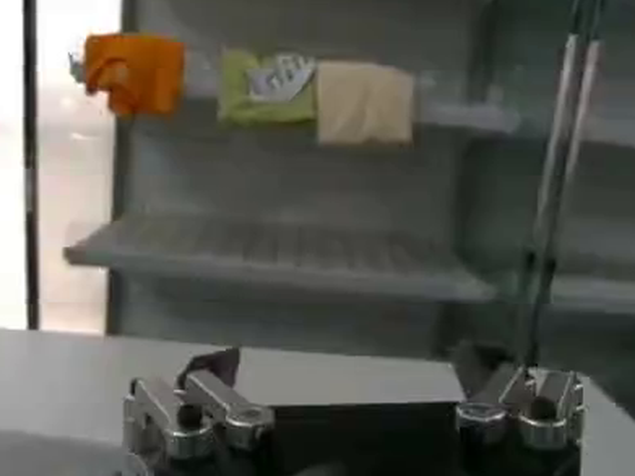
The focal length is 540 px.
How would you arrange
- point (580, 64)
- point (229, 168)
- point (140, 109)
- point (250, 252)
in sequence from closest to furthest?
point (580, 64), point (140, 109), point (250, 252), point (229, 168)

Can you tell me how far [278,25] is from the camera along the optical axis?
1.415 m

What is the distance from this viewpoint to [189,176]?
1.460 metres

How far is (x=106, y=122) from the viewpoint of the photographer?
163.3 cm

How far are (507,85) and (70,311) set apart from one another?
147.1 centimetres

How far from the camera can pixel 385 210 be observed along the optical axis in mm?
1488

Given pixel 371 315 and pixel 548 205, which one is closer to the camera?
pixel 548 205

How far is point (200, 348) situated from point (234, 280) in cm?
53.6

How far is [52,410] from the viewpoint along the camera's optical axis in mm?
441

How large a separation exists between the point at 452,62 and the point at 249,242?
2.394ft

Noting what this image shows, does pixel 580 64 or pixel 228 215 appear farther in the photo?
pixel 228 215

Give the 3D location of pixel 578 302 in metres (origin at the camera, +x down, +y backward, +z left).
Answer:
(0.142, -1.151, -0.572)

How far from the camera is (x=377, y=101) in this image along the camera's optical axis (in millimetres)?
1061

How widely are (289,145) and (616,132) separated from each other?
0.777 metres

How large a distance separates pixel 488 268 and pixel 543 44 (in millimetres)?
485

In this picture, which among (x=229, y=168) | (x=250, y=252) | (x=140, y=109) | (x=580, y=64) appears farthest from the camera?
(x=229, y=168)

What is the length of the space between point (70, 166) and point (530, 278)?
135.8 cm

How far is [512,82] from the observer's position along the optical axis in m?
1.170

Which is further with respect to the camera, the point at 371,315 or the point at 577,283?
the point at 371,315

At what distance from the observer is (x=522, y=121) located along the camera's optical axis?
110.2 cm

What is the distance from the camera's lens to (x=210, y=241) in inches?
49.39

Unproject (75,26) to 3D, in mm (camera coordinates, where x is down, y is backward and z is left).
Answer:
(-612, -1585, 703)

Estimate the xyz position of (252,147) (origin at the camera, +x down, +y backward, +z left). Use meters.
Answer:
(-0.241, -1.443, 0.172)
